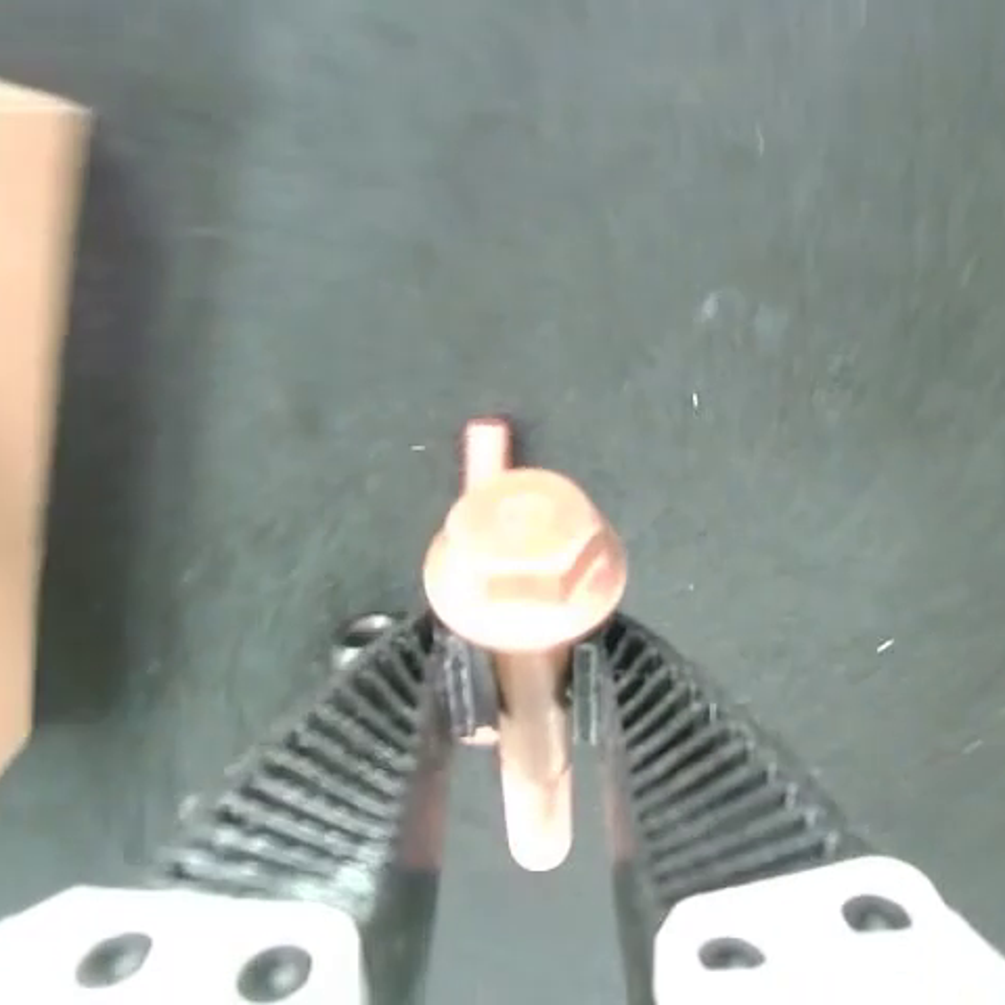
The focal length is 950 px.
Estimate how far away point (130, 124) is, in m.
0.191
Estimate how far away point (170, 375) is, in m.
0.208
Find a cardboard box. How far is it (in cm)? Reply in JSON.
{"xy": [5, 421], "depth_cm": 18.8}
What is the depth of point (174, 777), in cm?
24.0
